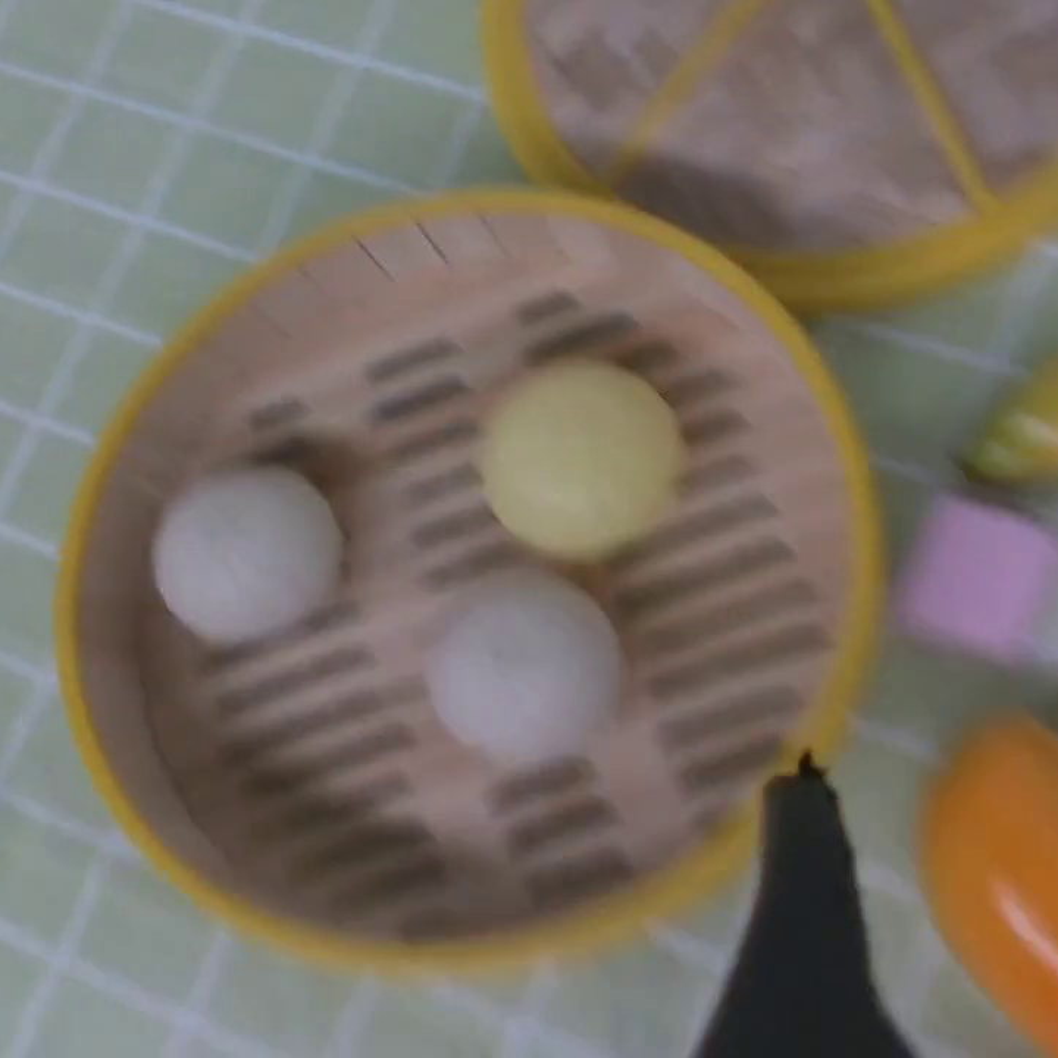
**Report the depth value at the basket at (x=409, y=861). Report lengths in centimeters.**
38.1

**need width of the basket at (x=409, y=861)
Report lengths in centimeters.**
22.6

